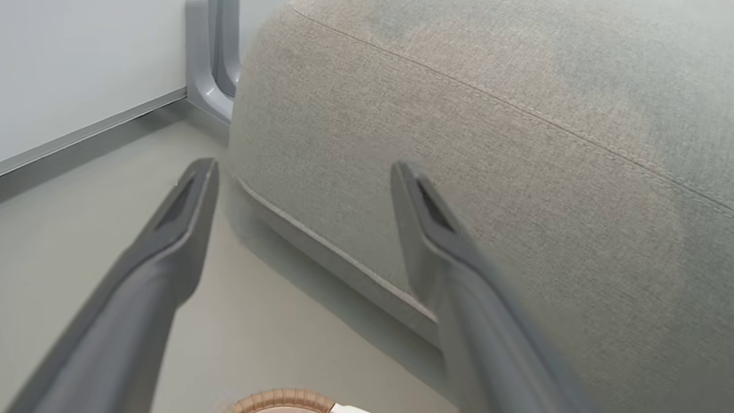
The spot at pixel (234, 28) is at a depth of 25.1 inches.
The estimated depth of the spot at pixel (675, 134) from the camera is 12.6 inches.
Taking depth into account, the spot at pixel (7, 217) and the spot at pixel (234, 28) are 16.3 inches apart.
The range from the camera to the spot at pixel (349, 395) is 17.8 inches.
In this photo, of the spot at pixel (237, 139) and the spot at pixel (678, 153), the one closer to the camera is the spot at pixel (678, 153).
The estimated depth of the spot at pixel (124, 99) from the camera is 21.3 inches.
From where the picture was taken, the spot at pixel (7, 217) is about 18.1 inches away.
